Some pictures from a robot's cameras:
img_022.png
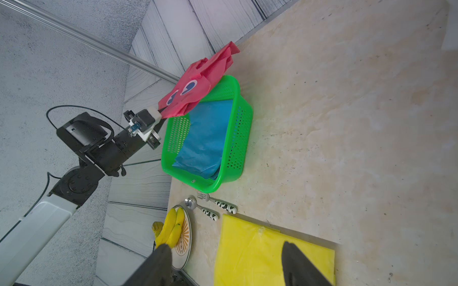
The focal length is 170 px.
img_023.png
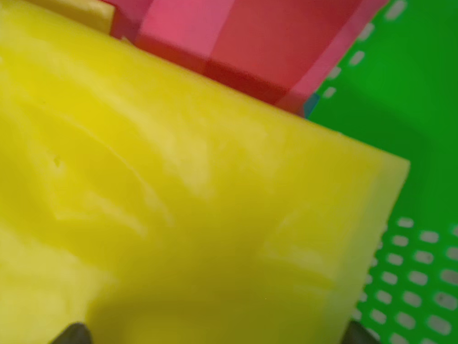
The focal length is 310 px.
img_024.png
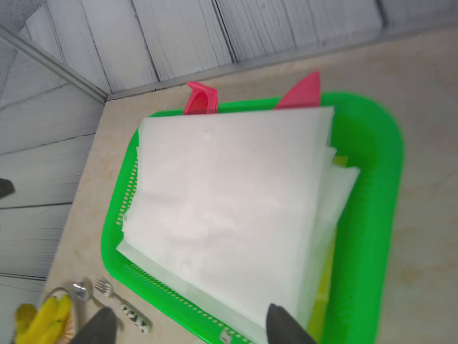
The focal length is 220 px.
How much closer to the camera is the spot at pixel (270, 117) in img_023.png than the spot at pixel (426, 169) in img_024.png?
180 millimetres

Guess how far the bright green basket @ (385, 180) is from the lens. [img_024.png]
around 209 millimetres

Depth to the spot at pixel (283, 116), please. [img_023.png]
around 99 millimetres

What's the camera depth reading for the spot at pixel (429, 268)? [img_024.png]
around 253 millimetres

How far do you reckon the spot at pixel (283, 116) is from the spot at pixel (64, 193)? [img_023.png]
around 79 millimetres

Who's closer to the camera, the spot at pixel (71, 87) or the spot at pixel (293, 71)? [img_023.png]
the spot at pixel (71, 87)

